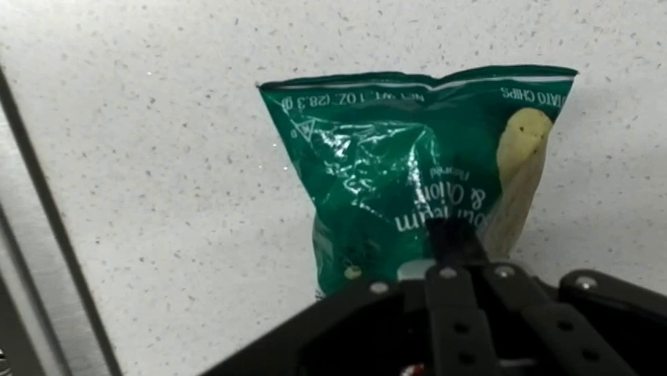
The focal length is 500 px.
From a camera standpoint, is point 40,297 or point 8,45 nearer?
point 8,45

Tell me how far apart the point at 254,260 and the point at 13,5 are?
189 mm

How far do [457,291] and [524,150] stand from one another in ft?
0.224

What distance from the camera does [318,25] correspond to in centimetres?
27.4

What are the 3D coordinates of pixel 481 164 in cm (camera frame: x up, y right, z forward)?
(0.7, 4.7, 15.5)

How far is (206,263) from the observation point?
308mm

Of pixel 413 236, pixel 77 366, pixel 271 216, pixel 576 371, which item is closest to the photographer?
pixel 576 371

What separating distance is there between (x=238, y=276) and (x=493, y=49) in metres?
0.201

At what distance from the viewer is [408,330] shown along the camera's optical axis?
0.120m

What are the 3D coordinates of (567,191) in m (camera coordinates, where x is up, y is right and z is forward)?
(-0.002, 0.141, 0.293)

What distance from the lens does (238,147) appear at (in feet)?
0.953

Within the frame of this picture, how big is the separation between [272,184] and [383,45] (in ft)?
0.335

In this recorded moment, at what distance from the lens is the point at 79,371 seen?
0.325 meters

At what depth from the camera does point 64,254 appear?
0.307 metres

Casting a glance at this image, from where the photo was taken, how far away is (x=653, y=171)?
289mm

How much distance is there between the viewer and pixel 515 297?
11.1cm

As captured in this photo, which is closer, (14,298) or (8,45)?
(8,45)

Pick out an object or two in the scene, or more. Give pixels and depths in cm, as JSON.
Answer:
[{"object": "packet", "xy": [381, 156], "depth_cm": 15.8}]
